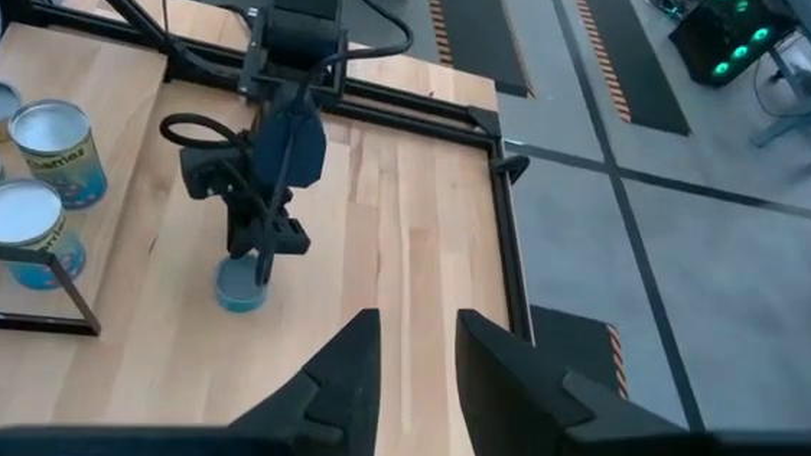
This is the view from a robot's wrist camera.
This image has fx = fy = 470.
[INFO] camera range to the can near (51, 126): 45.5 centimetres
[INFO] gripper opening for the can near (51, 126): 6.7 centimetres
